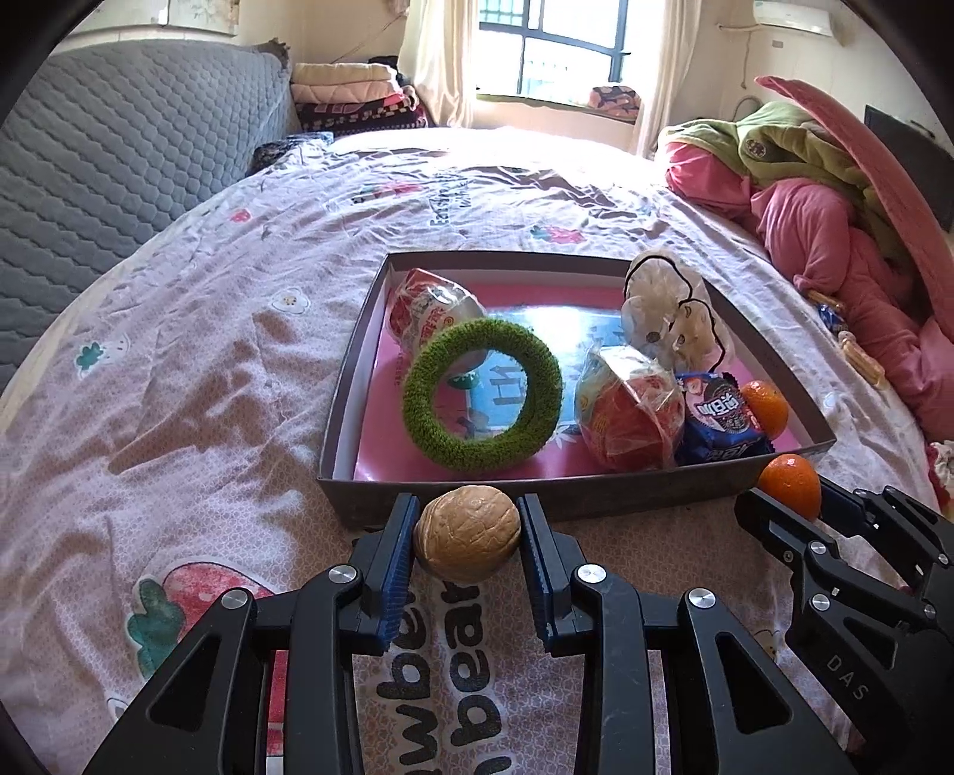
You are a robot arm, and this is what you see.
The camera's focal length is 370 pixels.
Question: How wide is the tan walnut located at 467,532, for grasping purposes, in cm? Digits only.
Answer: 3.2

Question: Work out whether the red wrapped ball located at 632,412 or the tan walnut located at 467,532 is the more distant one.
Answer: red wrapped ball

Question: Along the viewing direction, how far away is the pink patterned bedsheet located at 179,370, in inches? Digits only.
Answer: 8.3

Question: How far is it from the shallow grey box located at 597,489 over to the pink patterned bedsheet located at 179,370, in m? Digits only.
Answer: 0.283

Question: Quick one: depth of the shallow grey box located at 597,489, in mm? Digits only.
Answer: 143

